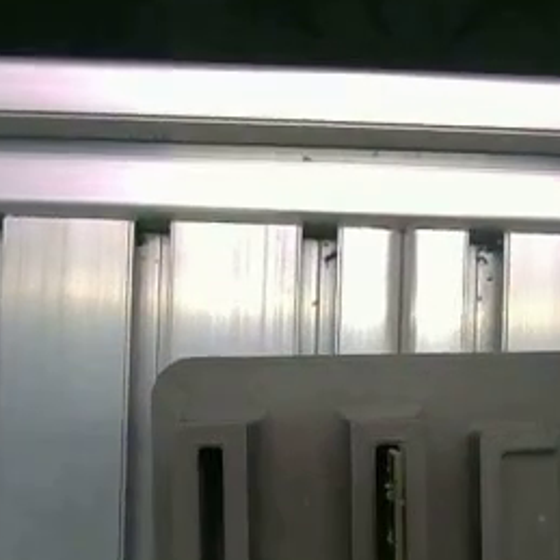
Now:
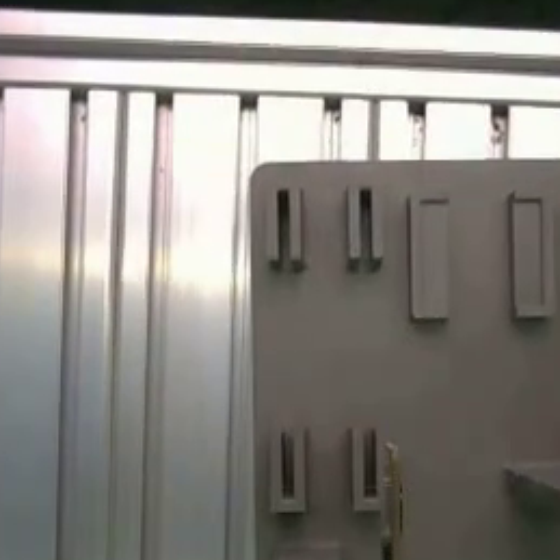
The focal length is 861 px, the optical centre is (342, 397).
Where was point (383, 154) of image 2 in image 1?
[419, 340]
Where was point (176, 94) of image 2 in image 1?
[10, 216]
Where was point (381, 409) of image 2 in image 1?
out of view
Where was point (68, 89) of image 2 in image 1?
out of view
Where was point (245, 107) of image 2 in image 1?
[147, 239]
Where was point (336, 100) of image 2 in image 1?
[324, 225]
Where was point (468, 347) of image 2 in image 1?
out of view
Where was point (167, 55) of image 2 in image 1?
out of view
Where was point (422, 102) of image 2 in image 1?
[497, 232]
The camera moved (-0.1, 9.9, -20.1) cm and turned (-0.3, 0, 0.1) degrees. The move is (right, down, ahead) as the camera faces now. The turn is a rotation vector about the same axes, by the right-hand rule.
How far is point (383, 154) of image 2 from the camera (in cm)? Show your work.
In image 1: (419, 340)
Lens distortion: small
Without the rotation = (419, 340) rotated by (0.3, 0, -0.1) degrees = (419, 335)
Shift in y = 335 − 154 = 181 px
Pixels from centre = 335 − 397 = -62 px
Depth = (focal length × move down − pixels from centre × move ahead) / shift = (861 × 9.9 − (-62) × (-20.1)) / 181 = (8523.9 − 1246.2) / 181 = 7277.7 / 181 = 40.2 cm
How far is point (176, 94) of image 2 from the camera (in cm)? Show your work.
In image 1: (10, 216)
Lens distortion: small
Without the rotation = (10, 216) rotated by (0.3, 0, -0.1) degrees = (9, 212)
Shift in x = 9 − 176 = -167 px
Pixels from centre = 9 − 342 = -333 px
Depth = (focal length × move right − pixels from centre × move ahead) / shift = (861 × (-0.1) − (-333) × (-20.1)) / (-167) = (-86.1 − 6693.3) / (-167) = -6779.4 / (-167) = 40.6 cm
